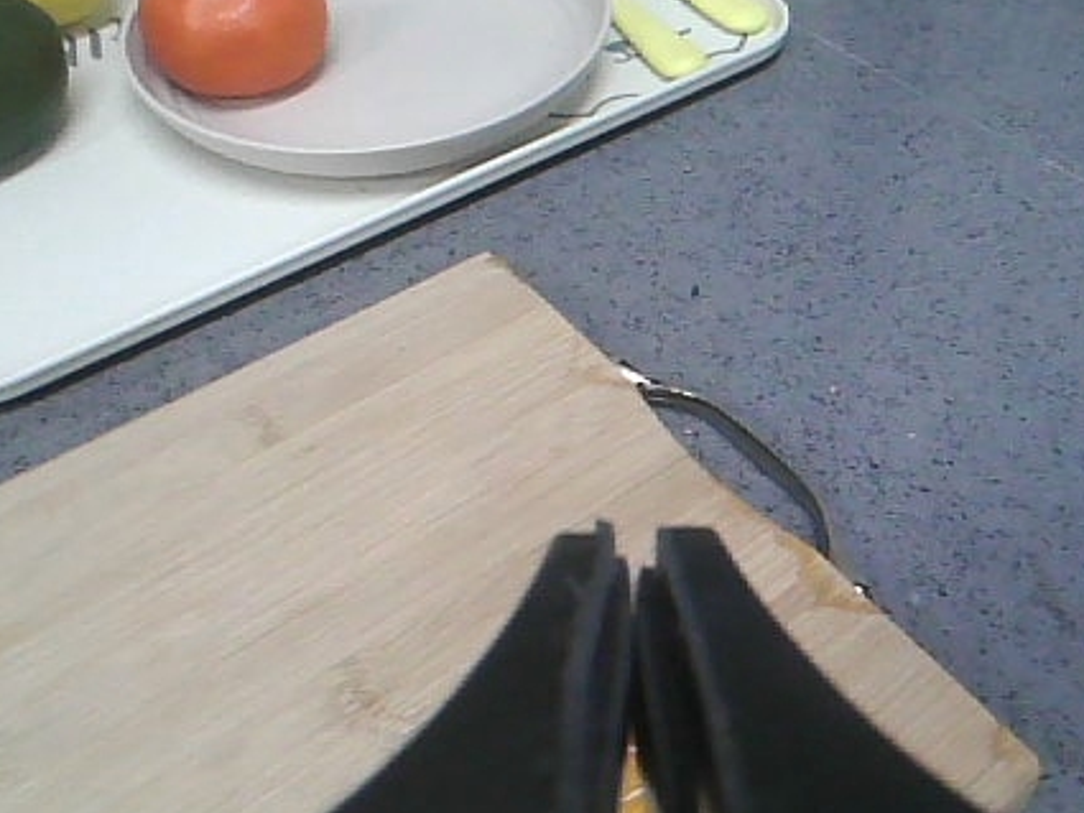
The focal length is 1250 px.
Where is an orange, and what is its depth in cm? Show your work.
Location: (230, 1)
Endpoints: (139, 14), (327, 14)
Apparent size = 327 − 139 = 188 px
Real size ≈ 7.0 cm
Distance = focal length × real size ÷ apparent size = 1250 × 7.0 ÷ 188 = 46.5 cm
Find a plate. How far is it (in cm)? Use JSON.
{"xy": [468, 14], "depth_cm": 56.5}
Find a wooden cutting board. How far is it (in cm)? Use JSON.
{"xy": [116, 671], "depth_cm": 31.6}
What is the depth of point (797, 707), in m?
0.085
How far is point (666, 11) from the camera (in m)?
0.566
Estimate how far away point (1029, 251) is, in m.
0.451
